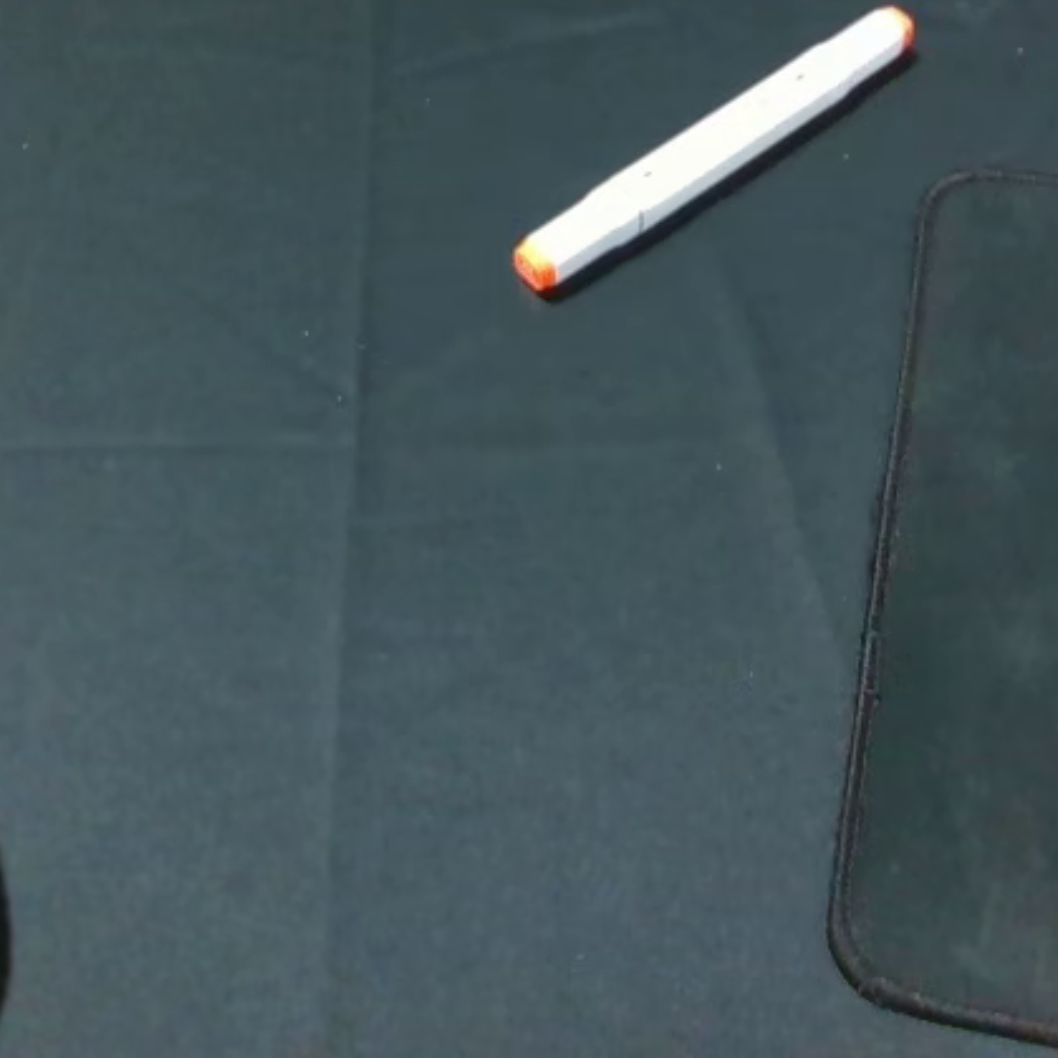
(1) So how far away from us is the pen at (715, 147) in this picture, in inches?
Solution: 17.7 in
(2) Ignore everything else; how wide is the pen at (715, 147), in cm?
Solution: 1.9 cm
